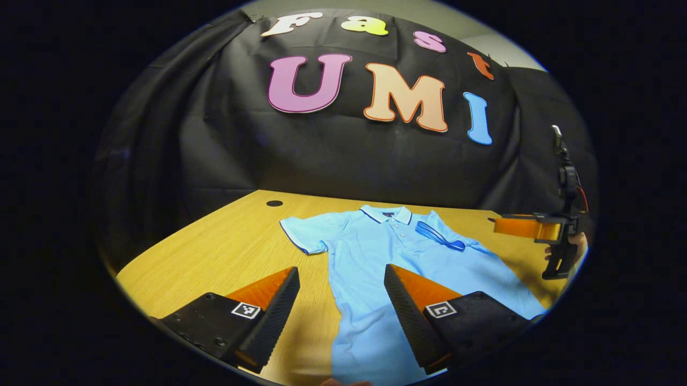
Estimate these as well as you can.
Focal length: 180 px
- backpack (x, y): Not in frame
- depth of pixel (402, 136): 54.1cm
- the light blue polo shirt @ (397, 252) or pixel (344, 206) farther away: Pixel (344, 206)
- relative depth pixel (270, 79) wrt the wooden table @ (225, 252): 21.4cm
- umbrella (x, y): Umbrella not visible
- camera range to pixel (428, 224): 40.7cm
